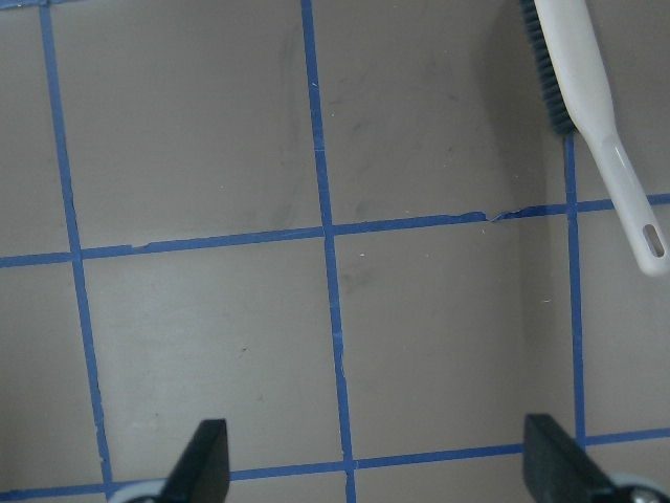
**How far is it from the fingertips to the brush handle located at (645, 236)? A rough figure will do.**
Approximately 34cm.

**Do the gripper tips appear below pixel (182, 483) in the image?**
No.

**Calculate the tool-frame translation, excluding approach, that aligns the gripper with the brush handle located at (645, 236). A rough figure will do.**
24cm to the right, 5cm up.

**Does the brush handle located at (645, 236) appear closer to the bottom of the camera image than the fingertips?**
No.

